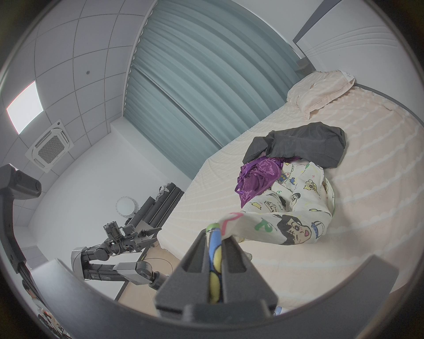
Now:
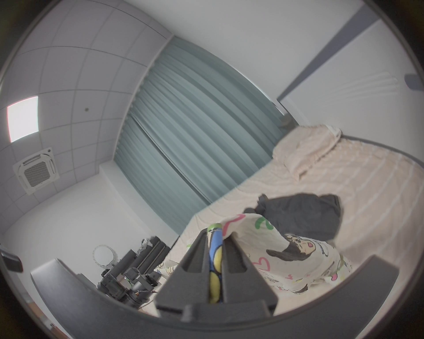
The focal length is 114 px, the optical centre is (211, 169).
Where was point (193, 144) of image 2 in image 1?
[203, 87]
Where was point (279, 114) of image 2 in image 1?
[296, 57]
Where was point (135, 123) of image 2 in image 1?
[140, 74]
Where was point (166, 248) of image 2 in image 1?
[181, 193]
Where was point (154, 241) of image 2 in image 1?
[171, 187]
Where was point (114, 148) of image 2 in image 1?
[122, 104]
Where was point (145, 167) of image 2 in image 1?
[155, 116]
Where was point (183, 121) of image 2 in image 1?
[191, 64]
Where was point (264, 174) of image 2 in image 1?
[277, 116]
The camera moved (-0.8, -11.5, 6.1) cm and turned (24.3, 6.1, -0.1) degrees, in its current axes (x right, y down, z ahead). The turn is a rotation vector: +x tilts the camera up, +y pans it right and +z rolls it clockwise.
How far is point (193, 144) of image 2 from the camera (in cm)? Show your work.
In image 1: (203, 87)
Lens distortion: too large to triangulate
Estimated depth ≈ 173.2 cm
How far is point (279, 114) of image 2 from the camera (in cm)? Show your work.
In image 1: (296, 57)
Lens distortion: too large to triangulate
Estimated depth ≈ 127.2 cm
